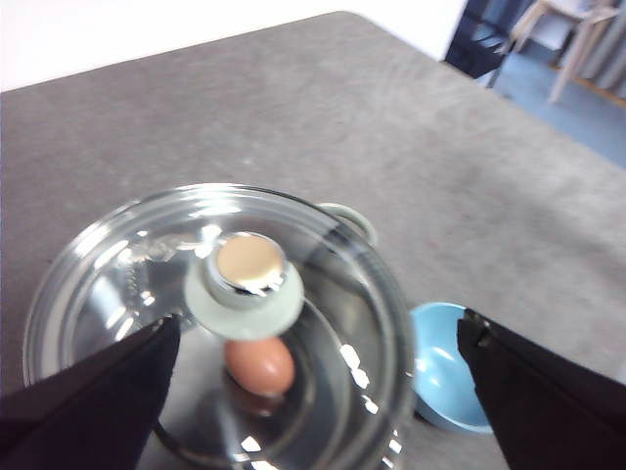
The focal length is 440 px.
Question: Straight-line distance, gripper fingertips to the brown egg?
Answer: It's 21.5 cm.

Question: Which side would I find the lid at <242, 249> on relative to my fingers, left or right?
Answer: Left, I think.

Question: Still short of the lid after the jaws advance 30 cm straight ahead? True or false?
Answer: False

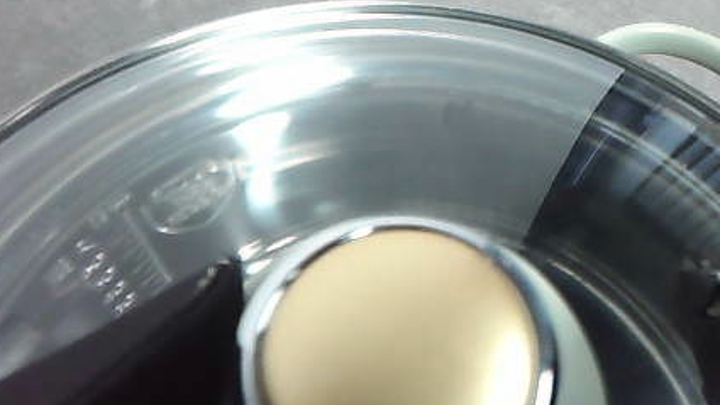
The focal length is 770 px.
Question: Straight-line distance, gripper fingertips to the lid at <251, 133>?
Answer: It's 9.4 cm.

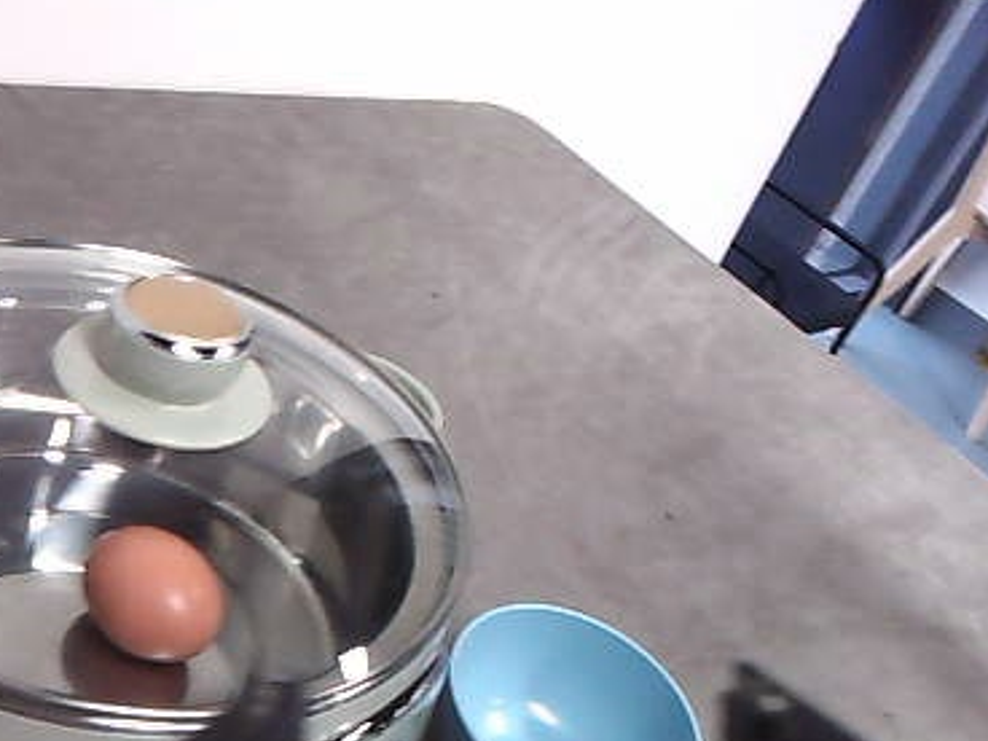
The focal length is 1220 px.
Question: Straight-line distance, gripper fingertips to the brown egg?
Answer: It's 33.2 cm.

